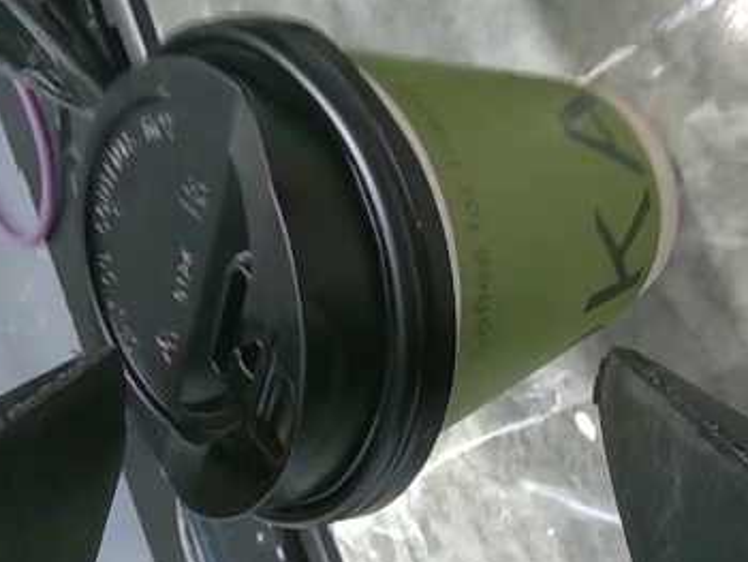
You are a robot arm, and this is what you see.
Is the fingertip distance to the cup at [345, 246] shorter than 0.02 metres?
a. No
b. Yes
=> a
